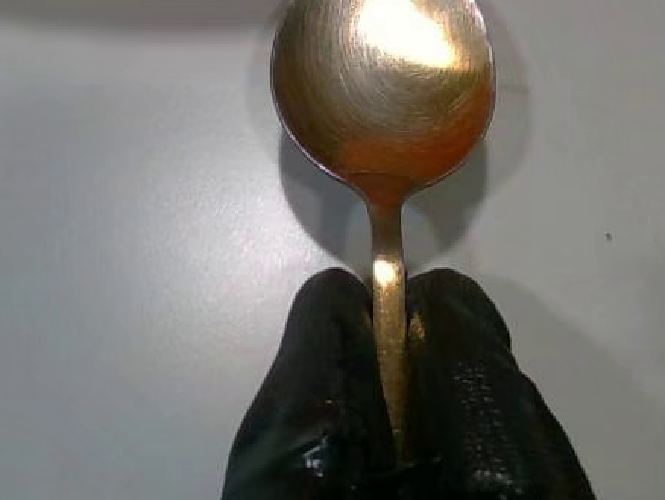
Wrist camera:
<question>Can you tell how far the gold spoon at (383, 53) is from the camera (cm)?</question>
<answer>About 10.8 cm</answer>
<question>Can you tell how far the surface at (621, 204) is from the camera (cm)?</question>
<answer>About 12.1 cm</answer>
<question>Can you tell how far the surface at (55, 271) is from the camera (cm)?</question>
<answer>About 11.8 cm</answer>
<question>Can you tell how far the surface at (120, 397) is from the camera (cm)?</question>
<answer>About 11.1 cm</answer>
